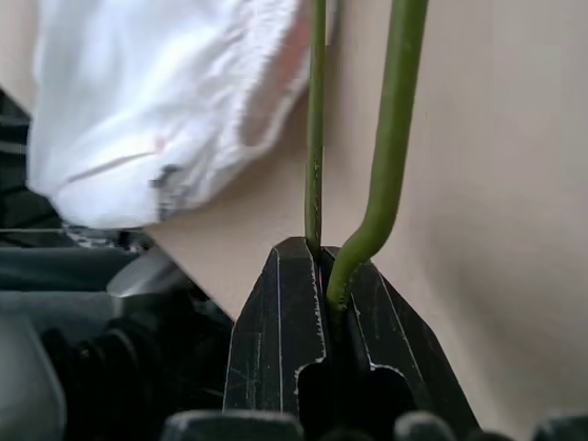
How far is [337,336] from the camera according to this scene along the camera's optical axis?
0.067 m

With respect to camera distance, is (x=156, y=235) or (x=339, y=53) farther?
(x=156, y=235)

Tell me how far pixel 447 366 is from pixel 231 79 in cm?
14.6

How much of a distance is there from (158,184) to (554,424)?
0.546 ft

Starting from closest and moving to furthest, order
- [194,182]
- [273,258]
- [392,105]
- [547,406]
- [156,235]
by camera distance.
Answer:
1. [392,105]
2. [273,258]
3. [547,406]
4. [194,182]
5. [156,235]

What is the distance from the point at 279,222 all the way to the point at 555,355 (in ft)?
0.348

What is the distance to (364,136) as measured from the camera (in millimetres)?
153

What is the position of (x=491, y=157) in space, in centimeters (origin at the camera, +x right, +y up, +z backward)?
(6.1, 2.0, -13.0)

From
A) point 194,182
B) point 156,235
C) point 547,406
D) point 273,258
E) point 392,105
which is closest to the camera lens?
point 392,105

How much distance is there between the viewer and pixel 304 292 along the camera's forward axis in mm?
67

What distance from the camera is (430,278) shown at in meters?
0.139

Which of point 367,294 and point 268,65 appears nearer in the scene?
point 367,294

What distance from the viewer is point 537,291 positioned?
12.1 cm

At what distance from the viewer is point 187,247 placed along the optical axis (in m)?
0.217

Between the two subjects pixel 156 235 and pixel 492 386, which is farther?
pixel 156 235

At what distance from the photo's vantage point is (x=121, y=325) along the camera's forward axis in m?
0.410

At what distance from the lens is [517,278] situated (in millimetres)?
124

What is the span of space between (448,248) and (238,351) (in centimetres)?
9.5

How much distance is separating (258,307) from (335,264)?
0.014 meters

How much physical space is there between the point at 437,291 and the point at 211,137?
10.3cm

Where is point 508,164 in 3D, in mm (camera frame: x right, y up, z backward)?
(65, 17, -127)

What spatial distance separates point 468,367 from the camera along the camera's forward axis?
0.129 metres

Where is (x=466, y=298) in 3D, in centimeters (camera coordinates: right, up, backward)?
(5.4, -2.5, -13.1)
